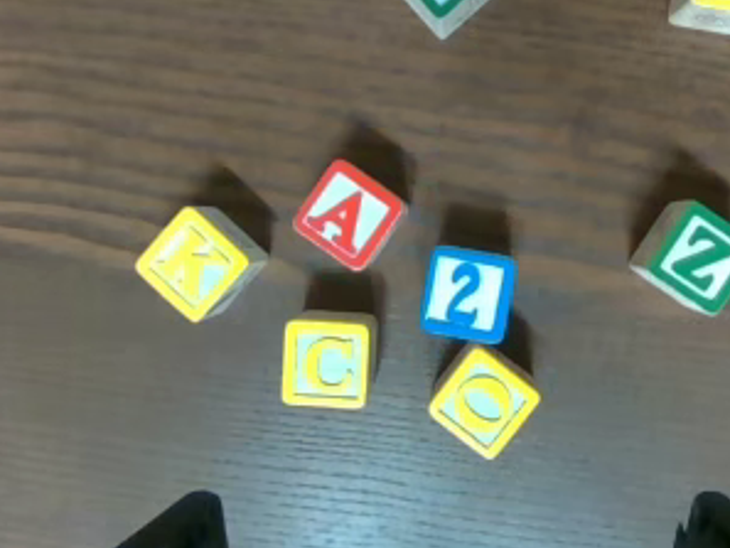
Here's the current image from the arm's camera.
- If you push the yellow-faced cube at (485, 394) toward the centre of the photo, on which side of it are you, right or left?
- right
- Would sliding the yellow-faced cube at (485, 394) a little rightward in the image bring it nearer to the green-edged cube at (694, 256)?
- yes
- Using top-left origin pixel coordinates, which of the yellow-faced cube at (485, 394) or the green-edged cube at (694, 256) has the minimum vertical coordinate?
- the green-edged cube
